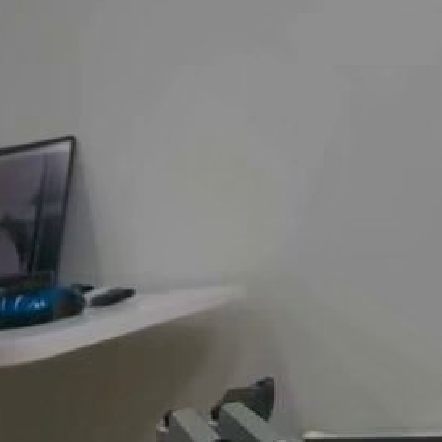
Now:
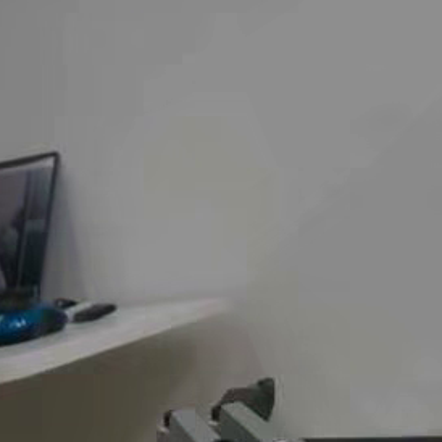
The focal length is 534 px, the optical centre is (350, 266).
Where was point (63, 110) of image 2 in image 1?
[80, 93]
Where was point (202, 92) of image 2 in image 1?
[221, 75]
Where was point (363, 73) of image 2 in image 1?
[387, 56]
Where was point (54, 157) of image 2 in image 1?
[70, 141]
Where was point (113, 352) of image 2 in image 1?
[129, 338]
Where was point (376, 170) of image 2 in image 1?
[398, 155]
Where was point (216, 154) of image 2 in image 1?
[235, 138]
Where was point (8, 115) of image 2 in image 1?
[25, 97]
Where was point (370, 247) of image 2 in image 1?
[391, 235]
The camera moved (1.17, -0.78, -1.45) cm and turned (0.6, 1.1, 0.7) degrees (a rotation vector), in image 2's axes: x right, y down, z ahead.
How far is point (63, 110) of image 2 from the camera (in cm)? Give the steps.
Match in image 1: (80, 93)
Lens distortion: small
With the camera's turn undone = (80, 93) rotated by (-0.6, -1.1, -0.7) degrees = (66, 101)
Shift in y = 101 − 110 = -9 px, too small to triangulate
Depth ≈ 73.3 cm
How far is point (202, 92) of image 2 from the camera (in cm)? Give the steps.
Match in image 1: (221, 75)
Lens distortion: small
With the camera's turn undone = (221, 75) rotated by (-0.6, -1.1, -0.7) degrees = (208, 82)
Shift in y = 82 − 92 = -10 px
Pixels from centre = 82 − 266 = -184 px
Depth = (focal length × move down − pixels from centre × move ahead) / shift = (534 × (-0.78) − (-184) × (-1.45)) / (-10) = (-416.52 − 266.8) / (-10) = -683.32 / (-10) = 68.3 cm
